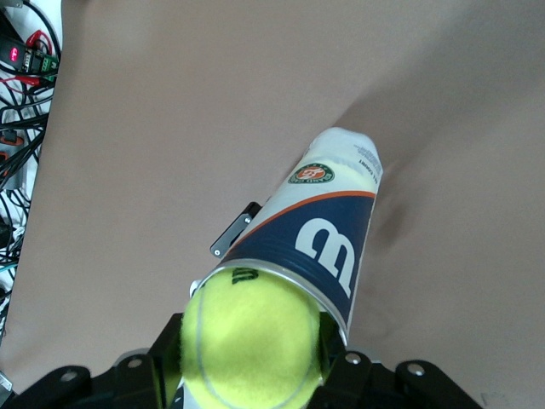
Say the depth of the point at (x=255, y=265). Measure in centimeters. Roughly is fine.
14 centimeters
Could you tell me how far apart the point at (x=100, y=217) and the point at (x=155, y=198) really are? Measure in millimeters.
131 millimeters
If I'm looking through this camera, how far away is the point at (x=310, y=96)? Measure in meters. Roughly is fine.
0.33 meters
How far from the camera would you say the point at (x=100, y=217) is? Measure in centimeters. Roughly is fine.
52 centimeters
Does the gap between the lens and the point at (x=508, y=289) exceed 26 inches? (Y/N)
N
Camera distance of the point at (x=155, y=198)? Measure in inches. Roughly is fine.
18 inches
